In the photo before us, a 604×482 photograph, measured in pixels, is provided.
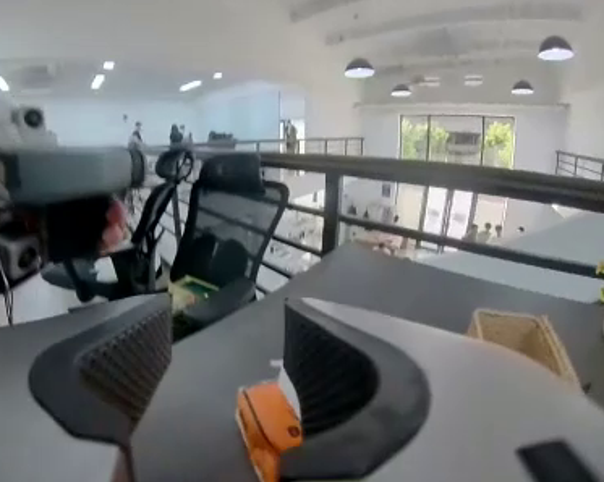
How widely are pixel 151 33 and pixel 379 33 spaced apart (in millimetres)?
4409

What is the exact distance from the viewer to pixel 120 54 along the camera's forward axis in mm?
1900

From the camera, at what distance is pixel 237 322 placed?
480 mm

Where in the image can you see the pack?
[266, 421]

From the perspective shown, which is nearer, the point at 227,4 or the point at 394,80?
the point at 227,4

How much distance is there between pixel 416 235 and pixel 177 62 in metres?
3.640

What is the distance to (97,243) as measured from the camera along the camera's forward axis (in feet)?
0.483

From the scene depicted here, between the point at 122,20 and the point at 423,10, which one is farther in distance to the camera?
the point at 423,10

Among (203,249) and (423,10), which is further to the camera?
(423,10)

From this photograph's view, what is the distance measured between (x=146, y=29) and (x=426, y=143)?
637.9 cm

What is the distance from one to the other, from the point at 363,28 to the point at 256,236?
215.39 inches

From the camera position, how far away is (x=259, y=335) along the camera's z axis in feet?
1.499

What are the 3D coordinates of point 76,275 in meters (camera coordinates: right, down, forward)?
(-1.015, 0.225, 0.850)

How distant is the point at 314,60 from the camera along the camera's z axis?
4473 mm

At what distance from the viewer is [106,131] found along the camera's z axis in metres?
3.269

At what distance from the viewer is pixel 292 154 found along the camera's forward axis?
0.997m

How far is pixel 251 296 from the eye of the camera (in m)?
0.684

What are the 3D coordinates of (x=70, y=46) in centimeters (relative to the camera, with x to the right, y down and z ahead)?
(-259.5, -220.1, 139.1)
